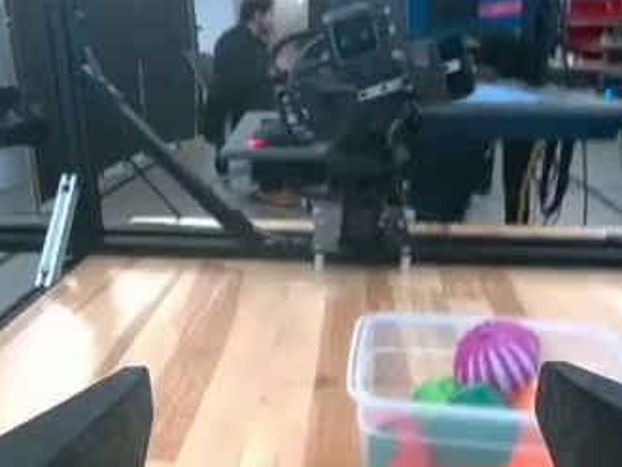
> Estimate the straight-line distance from the gripper tips to the spiky purple ball.
0.300 m
